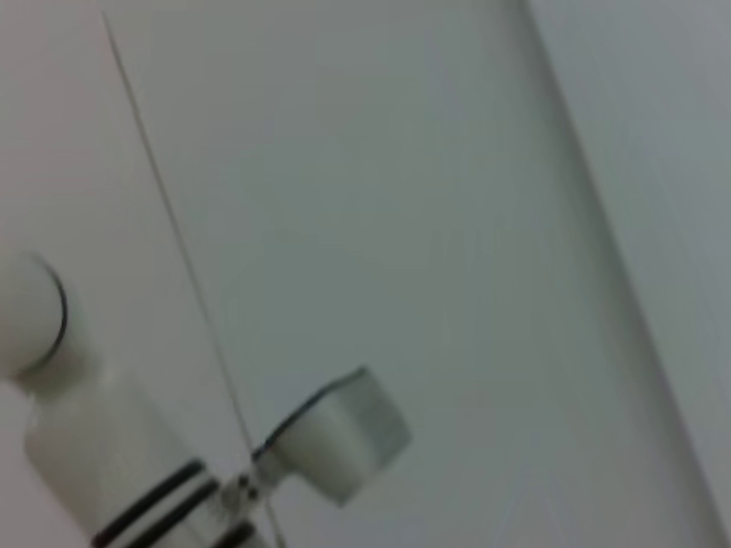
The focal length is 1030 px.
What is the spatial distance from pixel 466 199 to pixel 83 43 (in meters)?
0.354

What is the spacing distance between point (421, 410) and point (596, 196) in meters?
0.269

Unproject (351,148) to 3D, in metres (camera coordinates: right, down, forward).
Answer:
(-0.012, -0.113, 0.937)

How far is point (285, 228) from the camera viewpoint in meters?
0.913

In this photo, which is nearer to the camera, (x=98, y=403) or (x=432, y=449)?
(x=98, y=403)

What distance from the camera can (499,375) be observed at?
0.942m

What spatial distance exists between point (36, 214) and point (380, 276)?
0.289 m

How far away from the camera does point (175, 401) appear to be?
2.861ft

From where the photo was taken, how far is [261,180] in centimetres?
91.4

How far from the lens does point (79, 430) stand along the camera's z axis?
19.76 inches

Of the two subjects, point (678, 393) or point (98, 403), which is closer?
point (98, 403)

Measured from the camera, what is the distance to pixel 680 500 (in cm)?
95.8

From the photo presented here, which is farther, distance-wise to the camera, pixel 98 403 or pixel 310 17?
pixel 310 17

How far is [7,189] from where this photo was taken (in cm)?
86.5

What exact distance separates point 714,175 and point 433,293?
265 millimetres

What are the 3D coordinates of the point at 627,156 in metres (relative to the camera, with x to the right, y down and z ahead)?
(0.237, -0.107, 0.930)

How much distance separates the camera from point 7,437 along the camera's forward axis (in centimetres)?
83.9

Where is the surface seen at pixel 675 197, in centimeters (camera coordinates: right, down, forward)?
(26.6, -6.6, 88.0)

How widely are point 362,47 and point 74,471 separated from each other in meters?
0.555

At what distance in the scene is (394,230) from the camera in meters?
0.937

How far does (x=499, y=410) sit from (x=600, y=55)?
1.091 feet
